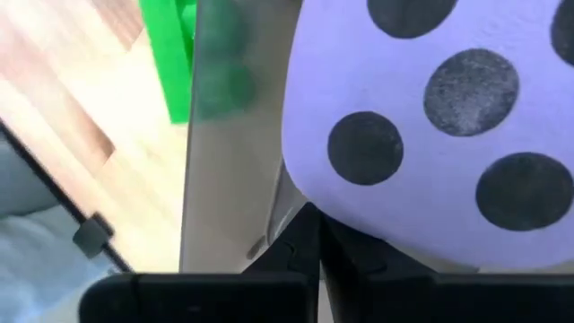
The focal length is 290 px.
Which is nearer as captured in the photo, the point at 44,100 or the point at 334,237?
the point at 334,237

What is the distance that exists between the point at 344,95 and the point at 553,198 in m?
0.052

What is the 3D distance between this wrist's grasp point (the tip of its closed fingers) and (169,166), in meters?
0.134

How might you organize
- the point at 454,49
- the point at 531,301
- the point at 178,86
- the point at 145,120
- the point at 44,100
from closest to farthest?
1. the point at 531,301
2. the point at 454,49
3. the point at 178,86
4. the point at 145,120
5. the point at 44,100

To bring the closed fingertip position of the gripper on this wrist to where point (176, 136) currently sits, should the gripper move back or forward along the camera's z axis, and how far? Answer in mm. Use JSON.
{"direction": "forward", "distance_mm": 83}

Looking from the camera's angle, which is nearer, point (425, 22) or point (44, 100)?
point (425, 22)

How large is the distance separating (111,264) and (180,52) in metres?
0.231

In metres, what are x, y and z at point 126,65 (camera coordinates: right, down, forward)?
(-0.104, -0.064, 0.185)

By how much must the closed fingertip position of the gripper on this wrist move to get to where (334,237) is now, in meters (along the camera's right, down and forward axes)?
(0.002, 0.001, -0.032)

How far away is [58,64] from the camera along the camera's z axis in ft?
0.674

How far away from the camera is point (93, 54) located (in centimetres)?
19.1

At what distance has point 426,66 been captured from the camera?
62 millimetres

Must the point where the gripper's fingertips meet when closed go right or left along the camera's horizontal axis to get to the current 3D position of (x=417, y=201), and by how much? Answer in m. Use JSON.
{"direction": "right", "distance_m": 0.022}

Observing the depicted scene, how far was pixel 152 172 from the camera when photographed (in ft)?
0.693

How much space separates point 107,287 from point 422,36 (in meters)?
0.070

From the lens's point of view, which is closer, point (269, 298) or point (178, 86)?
point (269, 298)

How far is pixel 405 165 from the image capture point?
2.79 inches

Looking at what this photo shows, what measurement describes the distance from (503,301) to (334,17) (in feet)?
0.199

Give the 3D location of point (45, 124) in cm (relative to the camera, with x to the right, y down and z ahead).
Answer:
(-19.9, -3.2, 23.4)

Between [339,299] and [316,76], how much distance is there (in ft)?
0.191

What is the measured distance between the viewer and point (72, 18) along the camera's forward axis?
7.36 inches

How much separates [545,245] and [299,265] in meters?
0.059

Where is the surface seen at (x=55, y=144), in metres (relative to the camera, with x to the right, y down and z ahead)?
(-0.194, -0.016, 0.238)

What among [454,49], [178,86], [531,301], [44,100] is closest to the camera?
[531,301]

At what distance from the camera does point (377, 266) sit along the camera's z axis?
5.9 cm

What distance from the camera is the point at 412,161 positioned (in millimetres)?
70

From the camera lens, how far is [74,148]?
231 millimetres
